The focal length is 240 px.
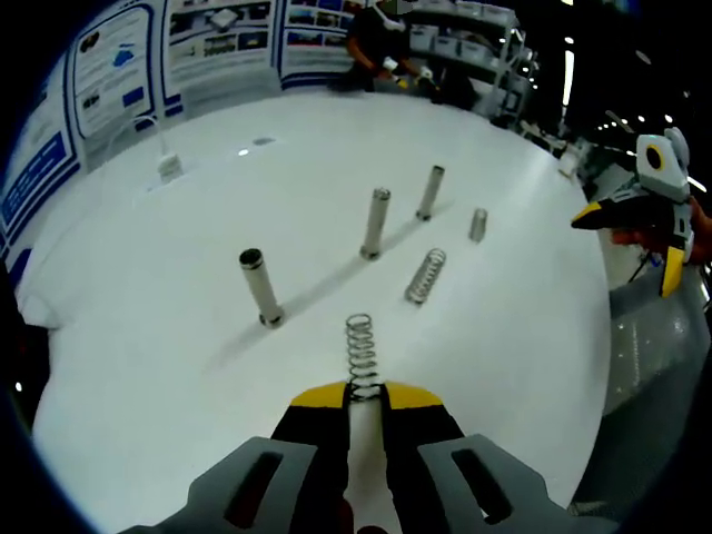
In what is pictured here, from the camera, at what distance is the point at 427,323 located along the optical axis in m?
0.154

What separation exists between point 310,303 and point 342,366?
0.048m

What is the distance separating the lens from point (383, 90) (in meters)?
1.117

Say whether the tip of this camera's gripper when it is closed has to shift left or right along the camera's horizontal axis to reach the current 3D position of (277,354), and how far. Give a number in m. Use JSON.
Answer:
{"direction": "left", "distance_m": 0.052}

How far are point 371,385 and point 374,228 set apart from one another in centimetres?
10.4

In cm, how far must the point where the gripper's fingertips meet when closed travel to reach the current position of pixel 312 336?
4.5

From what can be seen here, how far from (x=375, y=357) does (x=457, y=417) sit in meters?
0.064

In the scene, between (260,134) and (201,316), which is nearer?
(201,316)

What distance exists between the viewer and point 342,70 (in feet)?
5.952

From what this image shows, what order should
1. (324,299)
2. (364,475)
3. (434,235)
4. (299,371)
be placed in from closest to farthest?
(364,475), (299,371), (324,299), (434,235)

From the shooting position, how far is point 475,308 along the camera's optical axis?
0.166 meters

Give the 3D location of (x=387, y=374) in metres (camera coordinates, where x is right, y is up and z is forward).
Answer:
(0.016, -0.060, 0.129)

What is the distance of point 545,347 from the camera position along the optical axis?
147 mm

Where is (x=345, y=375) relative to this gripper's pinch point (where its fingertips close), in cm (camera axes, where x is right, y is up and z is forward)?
(-1.2, 0.0, 1.0)

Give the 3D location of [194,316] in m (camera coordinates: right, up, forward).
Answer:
(-0.115, -0.031, 0.133)

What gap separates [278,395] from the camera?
112 millimetres

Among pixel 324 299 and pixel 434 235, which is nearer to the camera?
pixel 324 299

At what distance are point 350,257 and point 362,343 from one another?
72 mm

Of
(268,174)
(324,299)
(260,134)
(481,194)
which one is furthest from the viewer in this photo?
(260,134)

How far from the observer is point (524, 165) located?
0.517 m

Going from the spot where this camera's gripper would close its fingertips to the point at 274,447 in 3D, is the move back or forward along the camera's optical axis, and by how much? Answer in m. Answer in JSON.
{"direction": "back", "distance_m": 0.063}

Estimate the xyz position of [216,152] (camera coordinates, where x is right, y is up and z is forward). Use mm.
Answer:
(-246, 205, 313)

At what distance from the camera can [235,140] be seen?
13.91 inches

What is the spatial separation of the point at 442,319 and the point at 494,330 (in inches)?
1.79

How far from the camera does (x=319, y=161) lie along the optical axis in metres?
0.297

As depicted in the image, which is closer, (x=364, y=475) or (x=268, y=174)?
(x=364, y=475)

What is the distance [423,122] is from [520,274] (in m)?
0.587
